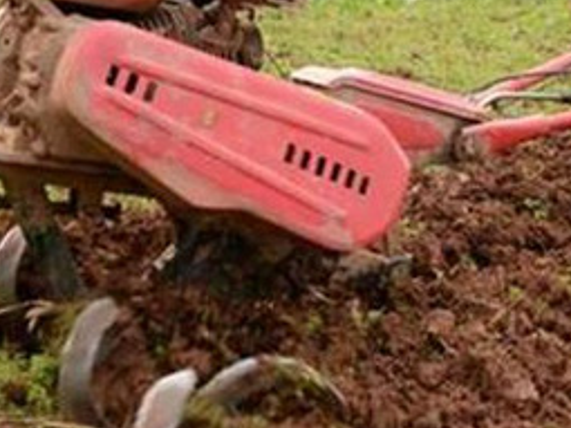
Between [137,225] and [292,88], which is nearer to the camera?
[292,88]

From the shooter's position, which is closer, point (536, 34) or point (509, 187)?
point (509, 187)

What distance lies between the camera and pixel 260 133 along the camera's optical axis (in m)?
2.74

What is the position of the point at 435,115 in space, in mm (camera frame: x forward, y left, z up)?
(3482, -376, 246)

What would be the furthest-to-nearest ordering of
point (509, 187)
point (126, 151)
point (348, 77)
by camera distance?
point (509, 187) > point (348, 77) > point (126, 151)

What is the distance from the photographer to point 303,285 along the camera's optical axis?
3240 mm

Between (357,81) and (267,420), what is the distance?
3.47ft

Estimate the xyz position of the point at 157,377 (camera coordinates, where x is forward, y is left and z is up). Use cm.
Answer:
(280, 25, -32)

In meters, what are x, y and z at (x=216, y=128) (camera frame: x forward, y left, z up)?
(2.70, 0.13, 0.16)

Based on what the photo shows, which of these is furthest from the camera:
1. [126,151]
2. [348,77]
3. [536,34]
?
[536,34]

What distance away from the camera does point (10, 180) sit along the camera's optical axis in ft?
9.34

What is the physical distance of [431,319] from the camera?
3.36m

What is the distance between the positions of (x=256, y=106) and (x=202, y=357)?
52 centimetres

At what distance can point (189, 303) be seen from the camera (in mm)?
2944

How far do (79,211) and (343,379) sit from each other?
83 centimetres

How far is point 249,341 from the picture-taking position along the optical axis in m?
3.02

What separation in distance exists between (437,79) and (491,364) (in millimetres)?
4307

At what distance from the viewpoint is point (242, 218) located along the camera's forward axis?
2769 mm

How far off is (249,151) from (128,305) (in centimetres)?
43

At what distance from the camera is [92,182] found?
9.56 feet

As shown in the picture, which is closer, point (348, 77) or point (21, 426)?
point (21, 426)

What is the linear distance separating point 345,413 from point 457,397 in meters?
0.37

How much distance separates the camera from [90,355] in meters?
2.71
